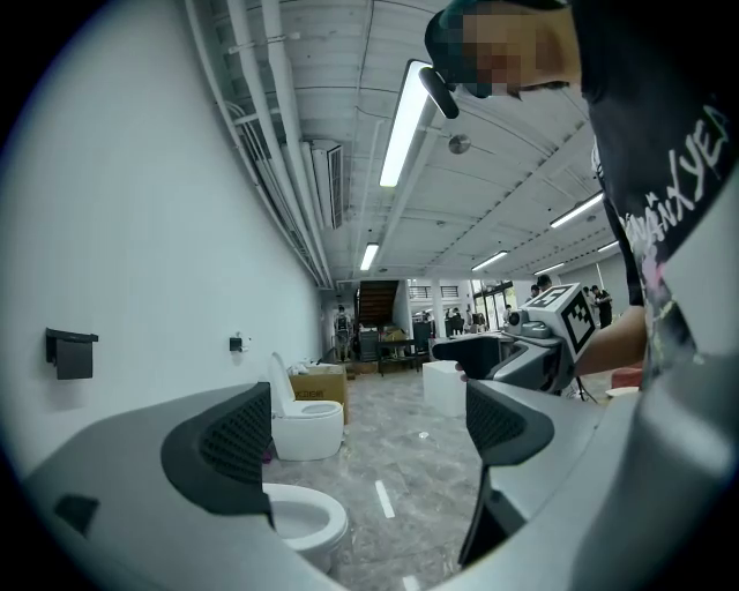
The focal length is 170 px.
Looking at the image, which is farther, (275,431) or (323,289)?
(323,289)

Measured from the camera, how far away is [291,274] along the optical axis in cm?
286.7

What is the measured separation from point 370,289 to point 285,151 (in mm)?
4067

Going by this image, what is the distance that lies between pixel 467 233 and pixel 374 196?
7.203ft

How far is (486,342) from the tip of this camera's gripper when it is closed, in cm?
18.3

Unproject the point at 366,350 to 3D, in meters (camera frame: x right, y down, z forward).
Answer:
(-0.155, 1.416, 4.611)

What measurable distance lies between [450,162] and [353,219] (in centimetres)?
170.5

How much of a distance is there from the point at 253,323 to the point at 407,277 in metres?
4.07

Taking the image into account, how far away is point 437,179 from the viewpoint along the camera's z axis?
196.7 centimetres

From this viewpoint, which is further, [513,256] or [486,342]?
[513,256]

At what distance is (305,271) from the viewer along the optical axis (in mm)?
3912

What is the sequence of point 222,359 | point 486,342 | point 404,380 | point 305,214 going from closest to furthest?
point 486,342 → point 222,359 → point 305,214 → point 404,380

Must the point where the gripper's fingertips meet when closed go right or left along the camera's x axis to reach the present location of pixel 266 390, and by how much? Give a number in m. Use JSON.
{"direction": "left", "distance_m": 0.063}

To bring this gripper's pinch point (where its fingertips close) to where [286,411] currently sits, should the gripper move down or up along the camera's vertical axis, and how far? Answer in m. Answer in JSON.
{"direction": "down", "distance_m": 0.943}

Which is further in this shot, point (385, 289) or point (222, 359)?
point (385, 289)

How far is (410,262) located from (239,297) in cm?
417.8

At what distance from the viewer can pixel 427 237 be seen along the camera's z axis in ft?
11.39

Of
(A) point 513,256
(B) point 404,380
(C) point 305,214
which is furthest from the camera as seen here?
(A) point 513,256

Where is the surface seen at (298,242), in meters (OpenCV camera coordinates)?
(-1.303, -0.981, 2.860)

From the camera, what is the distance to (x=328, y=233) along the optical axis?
3.12m

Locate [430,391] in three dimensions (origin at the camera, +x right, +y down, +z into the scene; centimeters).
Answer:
(84.3, 136.9, 229.6)

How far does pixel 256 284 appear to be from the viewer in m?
1.63

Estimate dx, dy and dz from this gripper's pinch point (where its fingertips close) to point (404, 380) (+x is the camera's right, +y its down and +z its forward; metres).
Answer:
(0.728, 1.816, 3.600)

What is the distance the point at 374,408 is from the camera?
2352mm

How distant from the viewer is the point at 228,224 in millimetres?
1086

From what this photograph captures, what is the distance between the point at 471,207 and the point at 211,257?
3.42 m

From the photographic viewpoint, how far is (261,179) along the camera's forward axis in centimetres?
140.8
